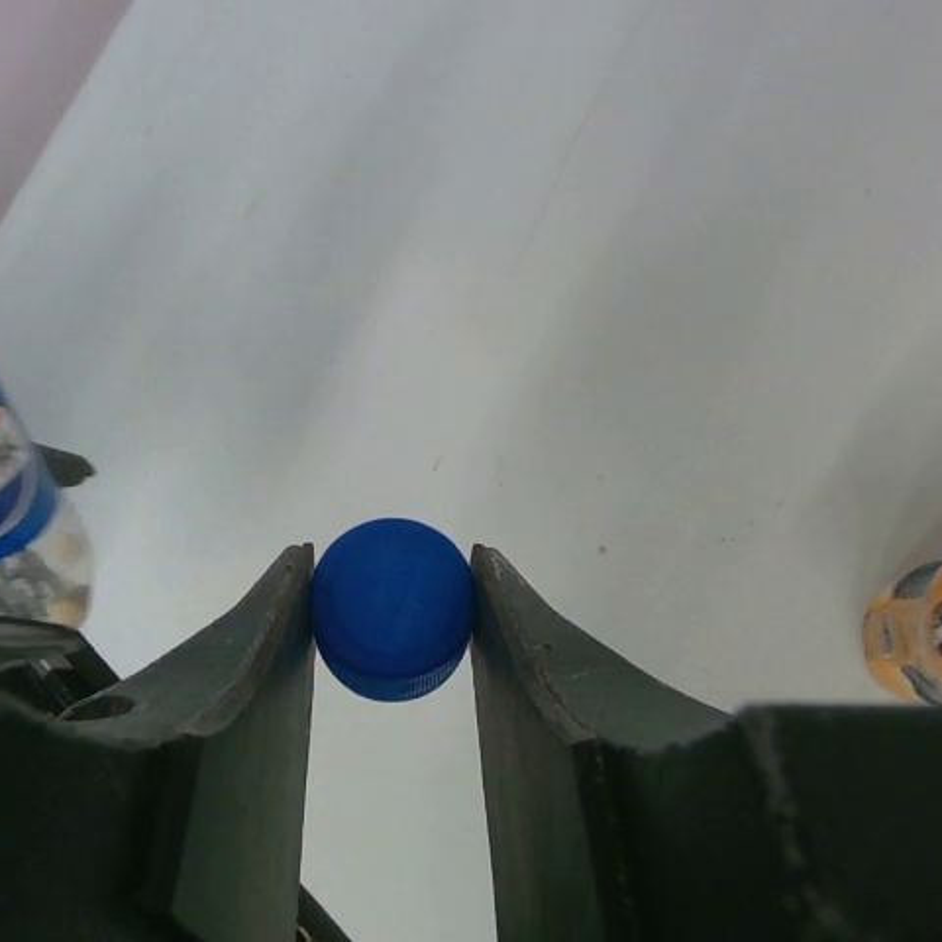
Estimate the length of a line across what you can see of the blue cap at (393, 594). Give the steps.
Physical span ~ 3.1 cm
Endpoints: (393, 521), (393, 701)
Span in pixels = 701 - 521 = 180 px
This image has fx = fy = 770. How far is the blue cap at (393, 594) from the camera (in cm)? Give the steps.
Depth = focal length * physical span / span in pixels = 770 * 3.1 / 180 = 13.3 cm
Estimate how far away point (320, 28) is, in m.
0.545
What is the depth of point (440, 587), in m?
0.132
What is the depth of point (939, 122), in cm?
36.4
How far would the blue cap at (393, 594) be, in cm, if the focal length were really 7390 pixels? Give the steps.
Depth = focal length * physical span / span in pixels = 7390 * 3.1 / 180 = 127.3 cm
